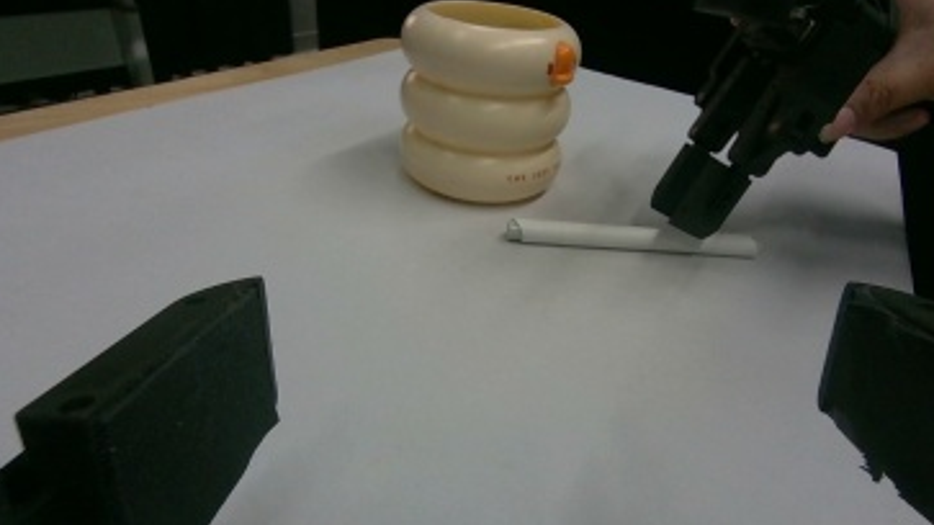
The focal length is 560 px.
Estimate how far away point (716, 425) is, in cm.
21.6
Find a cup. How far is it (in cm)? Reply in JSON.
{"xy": [492, 52], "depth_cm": 28.4}
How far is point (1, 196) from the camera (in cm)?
29.0
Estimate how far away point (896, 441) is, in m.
0.07
